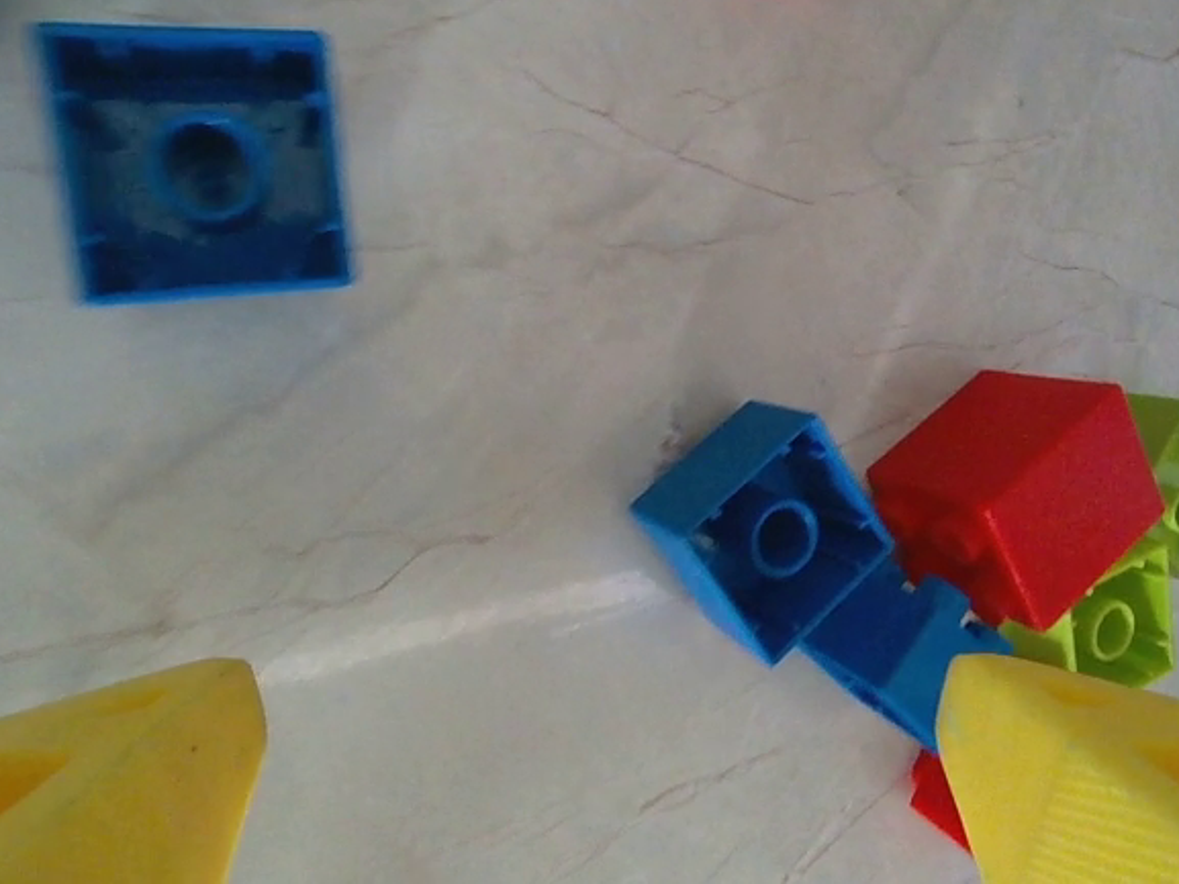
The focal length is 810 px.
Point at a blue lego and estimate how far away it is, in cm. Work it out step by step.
Location: (193, 129)
Endpoints: (180, 29), (209, 295)
Apparent size = √((209 - 180)² + (295 - 29)²) = 268 px
True size ≈ 3.1 cm
Distance from the camera = focal length × true size / apparent size = 810 × 3.1 / 268 = 9.4 cm
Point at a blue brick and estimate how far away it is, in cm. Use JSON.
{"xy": [887, 644], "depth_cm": 14.1}
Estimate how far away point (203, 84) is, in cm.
9.7
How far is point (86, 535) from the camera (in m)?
0.12
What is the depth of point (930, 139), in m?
0.16
